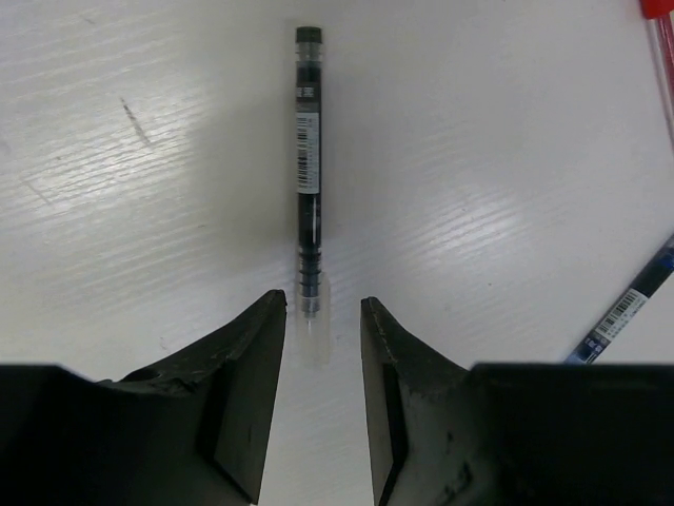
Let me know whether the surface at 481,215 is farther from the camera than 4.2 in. Yes
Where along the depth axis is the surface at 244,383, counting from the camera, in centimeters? About 9.1 cm
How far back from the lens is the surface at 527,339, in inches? About 8.8 in
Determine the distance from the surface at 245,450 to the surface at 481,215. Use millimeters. About 144 mm
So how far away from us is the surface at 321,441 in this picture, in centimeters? About 21.9 cm
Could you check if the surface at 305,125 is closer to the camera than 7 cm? No
